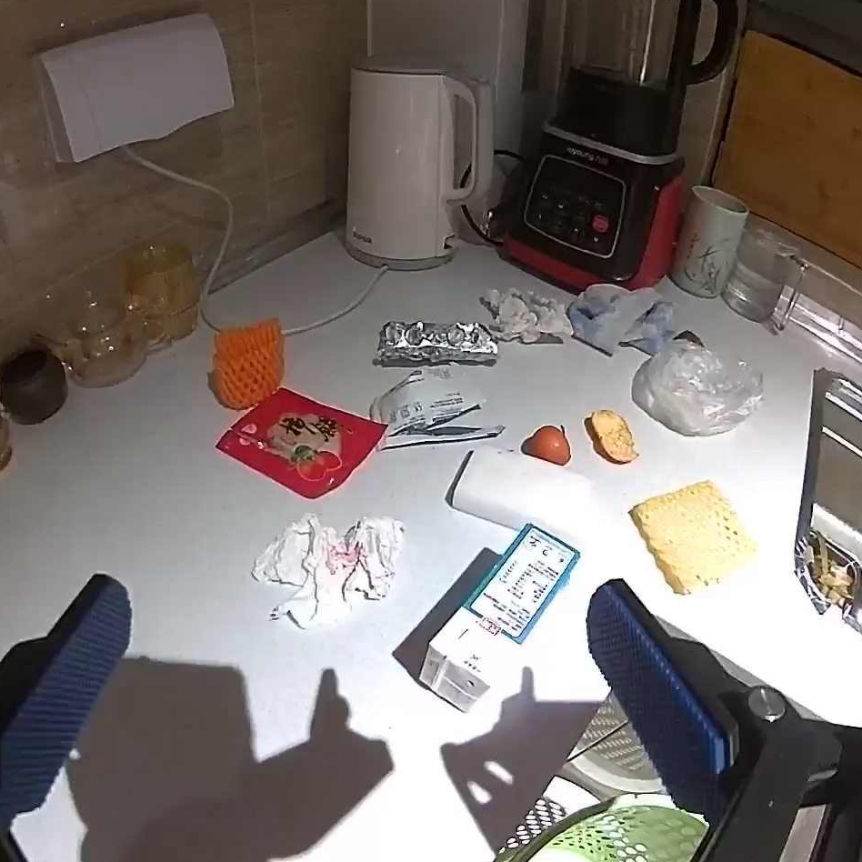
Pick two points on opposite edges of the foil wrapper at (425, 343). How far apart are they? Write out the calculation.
Actual size: about 11.9 cm
Opposite edges: (379, 343), (496, 343)
Apparent size = 496 - 379 = 117 px
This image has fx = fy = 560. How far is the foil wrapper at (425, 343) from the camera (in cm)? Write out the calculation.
Depth = focal length * actual size / apparent size = 560 * 11.9 / 117 = 57.0 cm
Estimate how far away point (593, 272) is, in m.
0.60
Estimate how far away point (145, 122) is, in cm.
43.8
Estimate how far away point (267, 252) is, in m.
0.70
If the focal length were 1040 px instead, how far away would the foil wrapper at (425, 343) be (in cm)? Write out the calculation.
Depth = focal length * actual size / apparent size = 1040 * 11.9 / 117 = 105.8 cm
